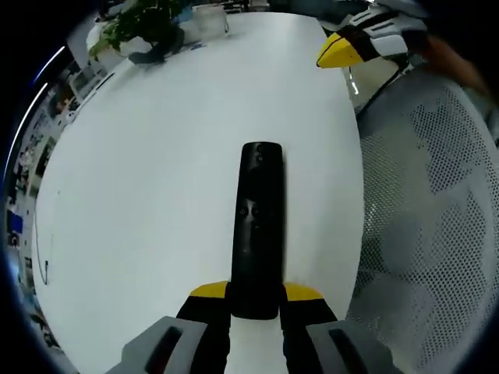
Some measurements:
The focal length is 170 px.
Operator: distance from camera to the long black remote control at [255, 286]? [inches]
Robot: around 4.1 inches
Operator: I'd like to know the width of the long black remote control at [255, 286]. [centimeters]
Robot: around 3.7 centimeters
